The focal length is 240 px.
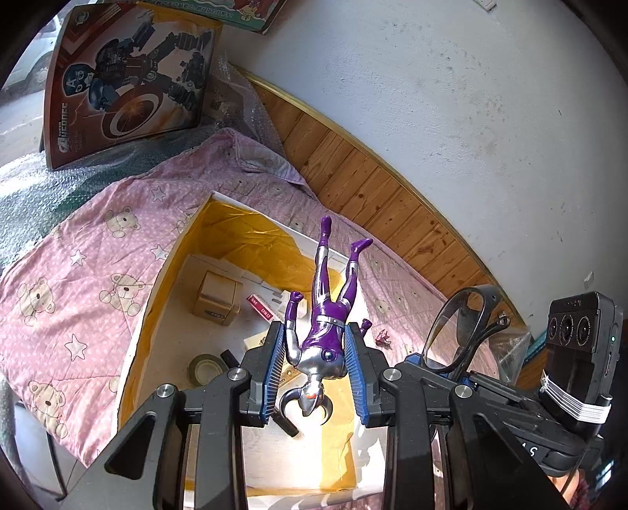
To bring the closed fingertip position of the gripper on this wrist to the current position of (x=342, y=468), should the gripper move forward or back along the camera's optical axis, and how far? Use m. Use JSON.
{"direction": "forward", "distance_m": 0.071}

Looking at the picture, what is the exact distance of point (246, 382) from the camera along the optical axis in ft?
0.246

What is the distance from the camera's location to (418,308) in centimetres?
69.8

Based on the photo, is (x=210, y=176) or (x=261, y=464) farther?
(x=210, y=176)

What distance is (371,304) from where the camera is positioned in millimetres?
555

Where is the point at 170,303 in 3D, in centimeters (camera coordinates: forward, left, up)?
(27.1, 18.6, -4.9)

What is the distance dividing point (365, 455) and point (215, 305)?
0.242 metres

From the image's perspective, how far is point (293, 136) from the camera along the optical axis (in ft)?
2.187

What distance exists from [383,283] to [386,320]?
14.8 cm

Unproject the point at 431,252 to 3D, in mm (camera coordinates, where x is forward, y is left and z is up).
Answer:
(797, -425, 48)

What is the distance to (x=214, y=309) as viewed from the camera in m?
0.275

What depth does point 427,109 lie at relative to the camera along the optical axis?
0.545 meters

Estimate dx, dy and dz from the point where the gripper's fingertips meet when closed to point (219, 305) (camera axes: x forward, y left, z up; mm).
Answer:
(142, 112, -12)

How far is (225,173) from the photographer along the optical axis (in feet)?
1.728

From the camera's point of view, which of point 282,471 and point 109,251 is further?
point 109,251

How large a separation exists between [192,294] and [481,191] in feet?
2.806

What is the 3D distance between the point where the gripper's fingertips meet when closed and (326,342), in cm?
1.7

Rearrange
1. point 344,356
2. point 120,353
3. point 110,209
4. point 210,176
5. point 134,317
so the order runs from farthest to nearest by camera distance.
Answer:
point 210,176 > point 110,209 > point 134,317 > point 120,353 > point 344,356

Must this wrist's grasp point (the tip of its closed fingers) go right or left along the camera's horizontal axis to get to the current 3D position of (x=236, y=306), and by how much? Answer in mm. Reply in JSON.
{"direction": "left", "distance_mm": 94}

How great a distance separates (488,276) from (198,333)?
1.006 meters

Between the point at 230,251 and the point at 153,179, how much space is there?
0.223m

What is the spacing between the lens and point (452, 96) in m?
0.498

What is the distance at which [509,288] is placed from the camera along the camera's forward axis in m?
0.807

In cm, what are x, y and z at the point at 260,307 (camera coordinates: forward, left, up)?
(32.6, 7.3, -5.8)

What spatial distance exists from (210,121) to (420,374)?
29.90 inches

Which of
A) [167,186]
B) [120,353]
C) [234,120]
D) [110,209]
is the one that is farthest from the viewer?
[234,120]

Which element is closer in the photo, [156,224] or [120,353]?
[120,353]
